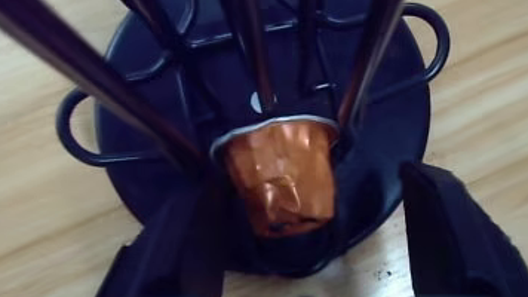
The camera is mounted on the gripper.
Measured side to side, is the orange capsule larger than 4 cm?
no
What's the camera depth reading for the orange capsule? No need to be exact.
about 11 cm
